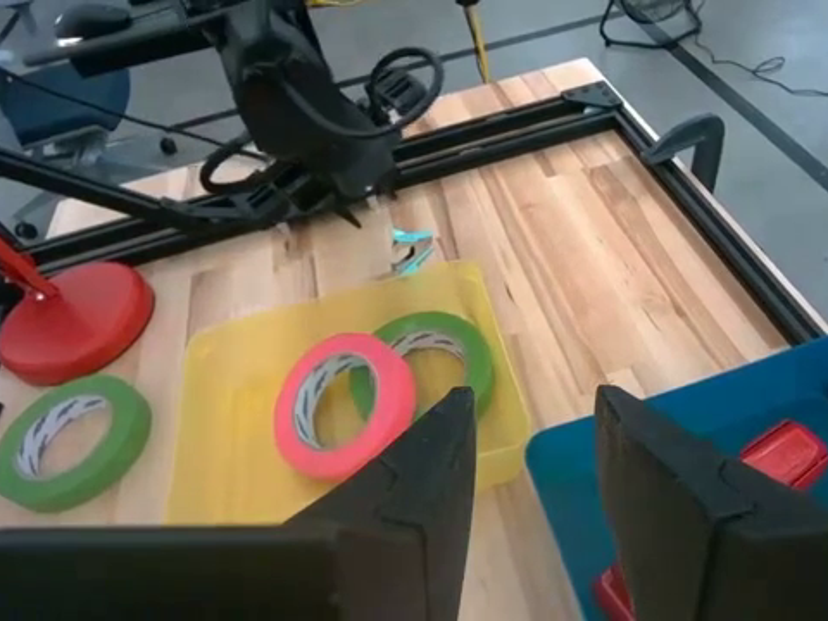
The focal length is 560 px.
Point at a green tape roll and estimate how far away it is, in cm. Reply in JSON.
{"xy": [49, 494], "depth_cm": 44.4}
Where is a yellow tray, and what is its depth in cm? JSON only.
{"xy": [237, 485], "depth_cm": 45.0}
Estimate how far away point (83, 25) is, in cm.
93.5
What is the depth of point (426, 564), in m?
0.06
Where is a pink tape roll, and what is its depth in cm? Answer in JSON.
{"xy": [344, 352], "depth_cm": 45.9}
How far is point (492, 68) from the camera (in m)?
2.61
